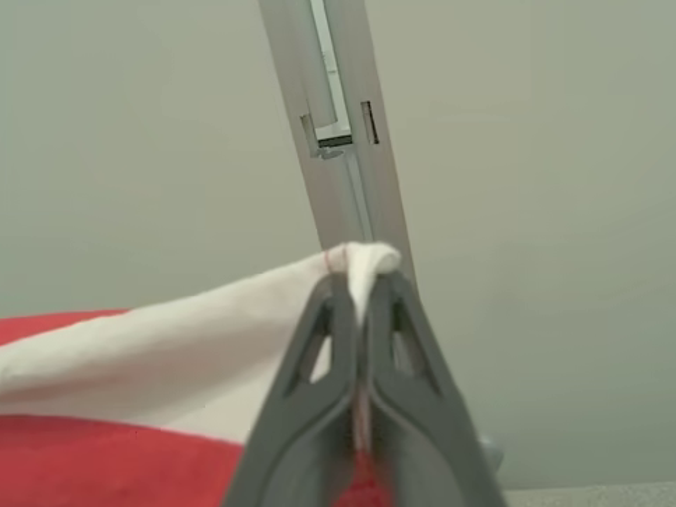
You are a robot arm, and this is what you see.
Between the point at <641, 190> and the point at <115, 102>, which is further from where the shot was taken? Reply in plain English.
The point at <115, 102>.
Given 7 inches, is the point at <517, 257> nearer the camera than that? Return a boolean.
False
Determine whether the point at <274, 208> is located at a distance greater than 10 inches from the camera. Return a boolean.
True
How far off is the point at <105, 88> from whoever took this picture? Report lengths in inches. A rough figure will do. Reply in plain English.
The depth is 18 inches.
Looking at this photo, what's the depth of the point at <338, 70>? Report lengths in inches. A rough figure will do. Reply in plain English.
It's about 17 inches away.
